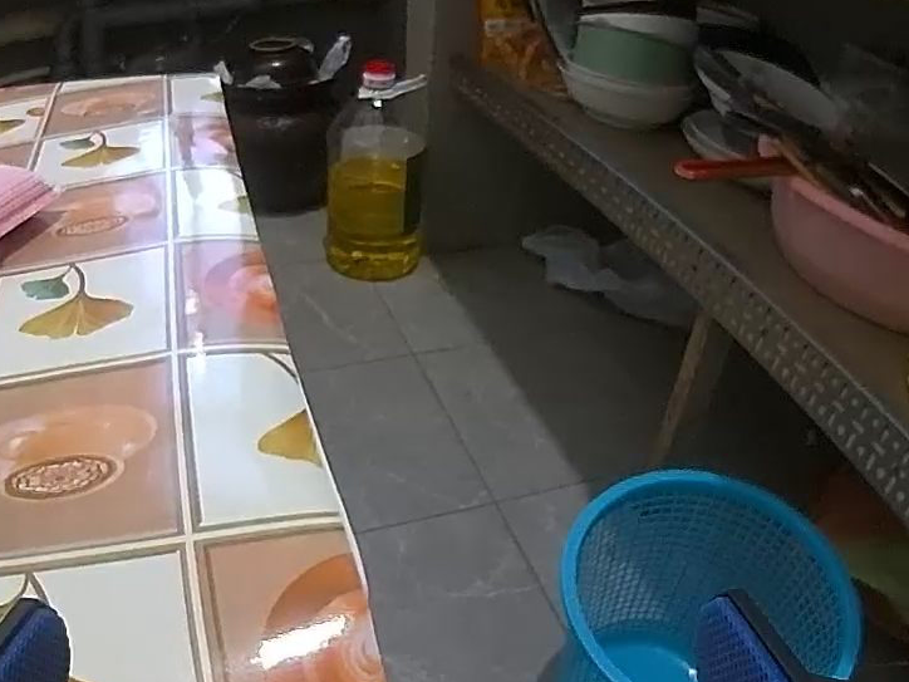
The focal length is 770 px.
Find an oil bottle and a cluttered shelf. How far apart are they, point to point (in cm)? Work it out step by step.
Oil bottle: pixel (373, 190), depth ≈ 119.8 cm
Cluttered shelf: pixel (806, 347), depth ≈ 55.2 cm
Offset in the image plane ≈ 46.0 cm
Depth offset = 119.8 − 55.2 = 64.6 cm
Total distance = √(offset in the image plane² + depth offset²) = √(46.0² + 64.6²) = 79.3 cm
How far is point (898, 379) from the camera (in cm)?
50.6
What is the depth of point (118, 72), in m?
1.468
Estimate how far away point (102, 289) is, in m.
0.349
